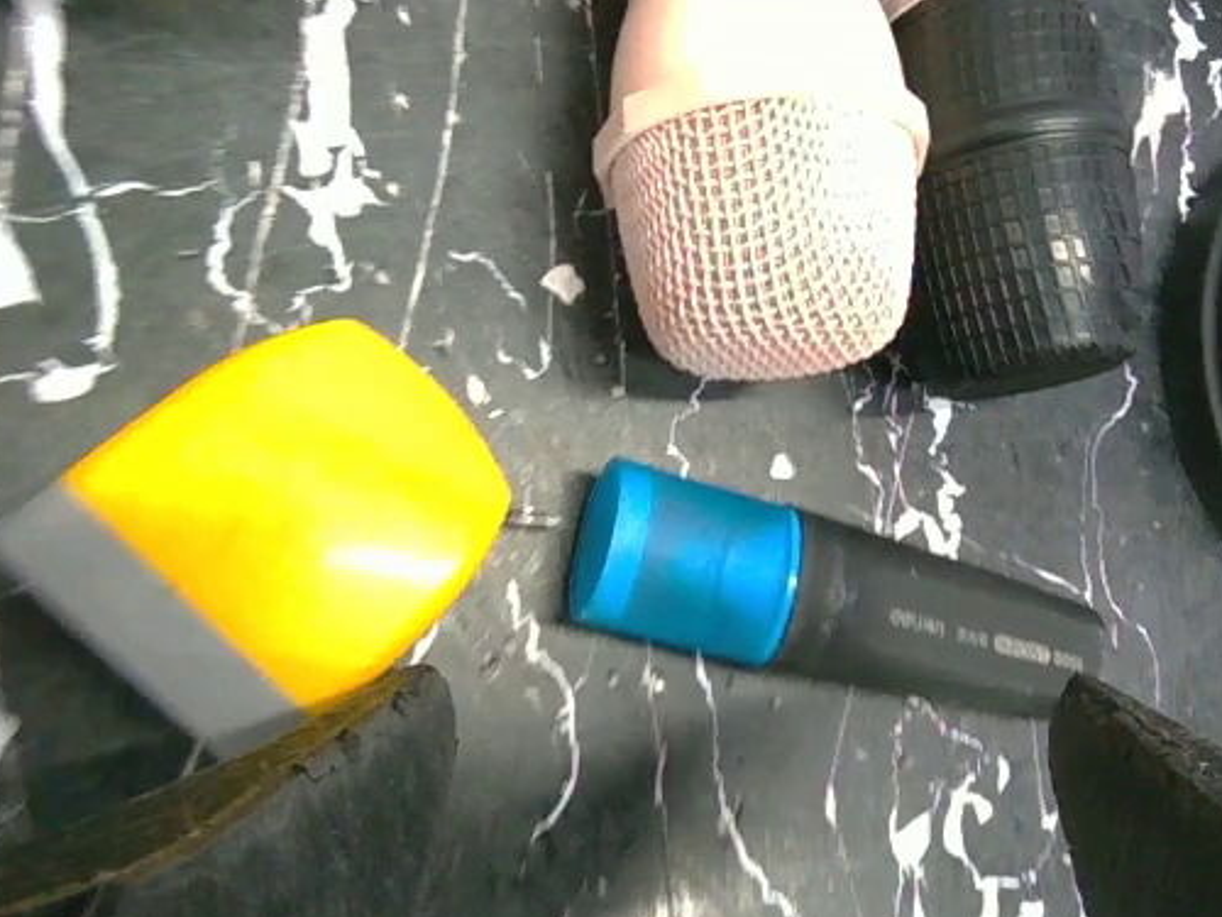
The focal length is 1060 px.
Give the depth of the cream microphone at (758, 150) relative to the camera. Use a full sentence.
The cream microphone at (758, 150) lies at roughly 14.1 centimeters from the camera.
check: width of the blue-capped marker at (717, 573) < 4 centimeters?
yes
